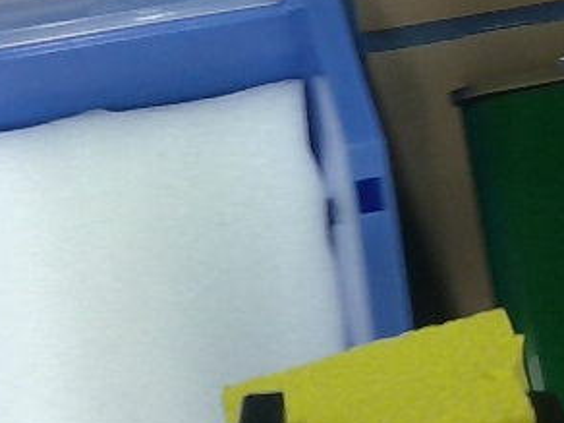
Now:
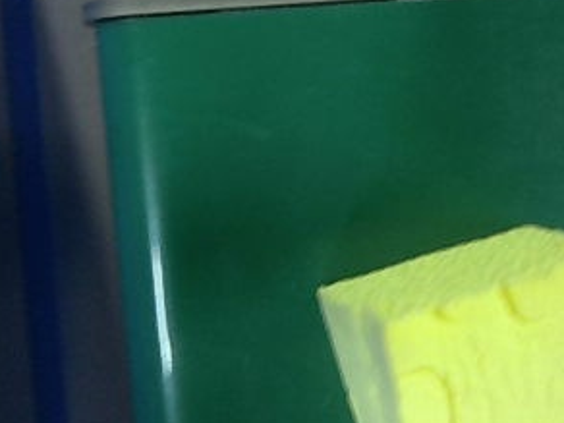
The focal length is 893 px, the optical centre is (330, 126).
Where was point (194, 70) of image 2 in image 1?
[539, 125]
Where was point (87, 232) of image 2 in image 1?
[430, 260]
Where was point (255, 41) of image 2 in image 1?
out of view
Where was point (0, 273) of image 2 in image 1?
hidden
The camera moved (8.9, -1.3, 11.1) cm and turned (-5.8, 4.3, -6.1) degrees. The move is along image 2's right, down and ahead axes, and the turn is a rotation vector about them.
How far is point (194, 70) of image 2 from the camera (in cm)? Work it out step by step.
Match in image 1: (539, 125)
Lens distortion: small
With the camera's turn undone = (539, 125) rotated by (5.8, -4.3, 6.1) degrees = (474, 54)
Disparity in x = 474 − 194 = 280 px
Pixels from centre = 474 − 330 = 144 px
Depth = (focal length × move right − pixels from centre × move ahead) / disparity = (893 × 8.9 − 144 × 11.1) / 280 = (7947.7 − 1598.4) / 280 = 6349.3 / 280 = 22.7 cm
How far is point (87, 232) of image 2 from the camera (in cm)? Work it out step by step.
Match in image 1: (430, 260)
Lens distortion: small
With the camera's turn undone = (430, 260) rotated by (5.8, -4.3, 6.1) degrees = (352, 174)
Disparity in x = 352 − 87 = 265 px
Pixels from centre = 352 − 330 = 22 px
Depth = (focal length × move right − pixels from centre × move ahead) / disparity = (893 × 8.9 − 22 × 11.1) / 265 = (7947.7 − 244.2) / 265 = 7703.5 / 265 = 29.1 cm
